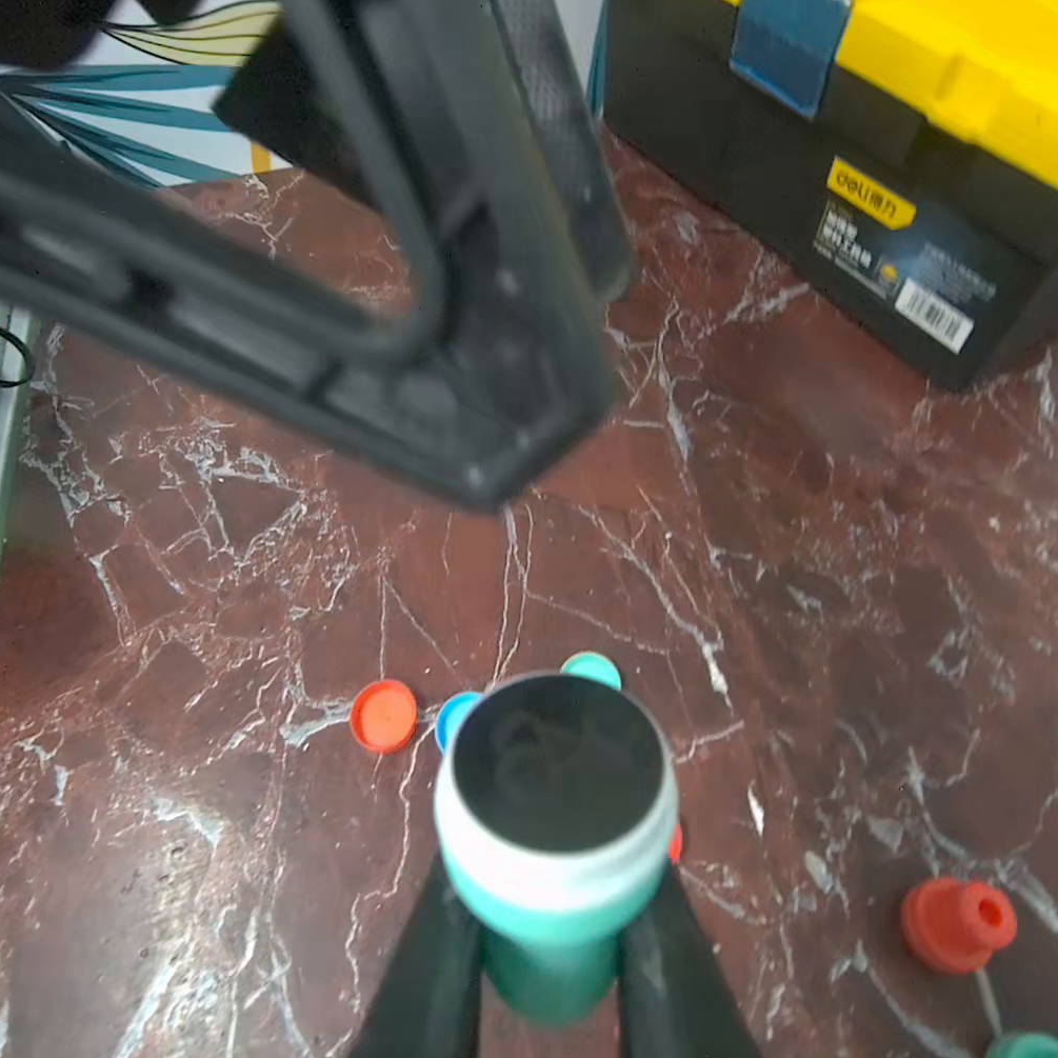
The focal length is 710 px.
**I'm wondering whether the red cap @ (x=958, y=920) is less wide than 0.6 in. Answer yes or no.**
no

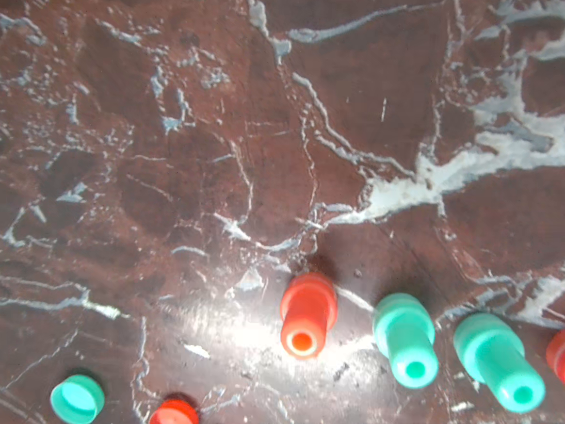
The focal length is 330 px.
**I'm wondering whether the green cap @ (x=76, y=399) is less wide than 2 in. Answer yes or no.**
yes

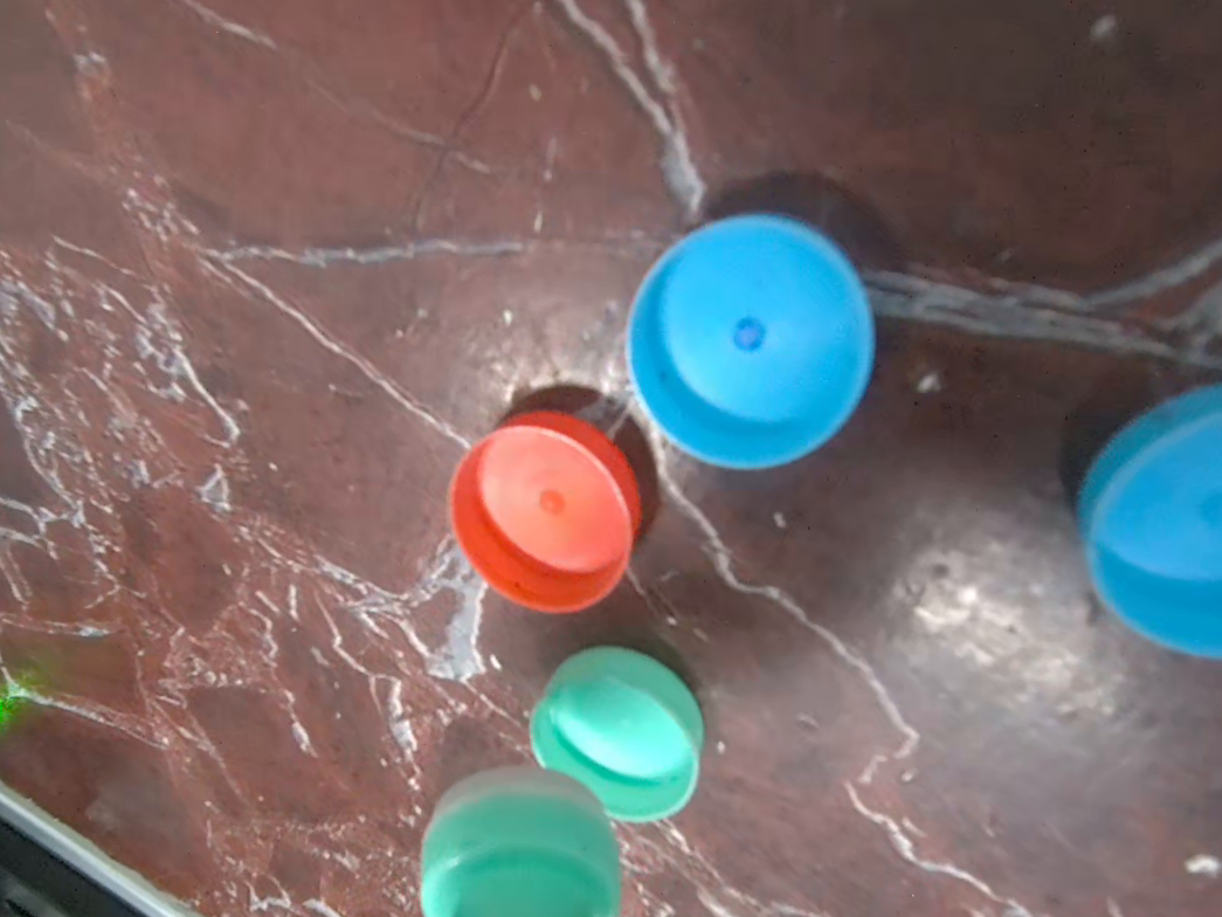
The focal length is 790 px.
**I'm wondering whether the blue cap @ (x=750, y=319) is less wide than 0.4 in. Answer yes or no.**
no

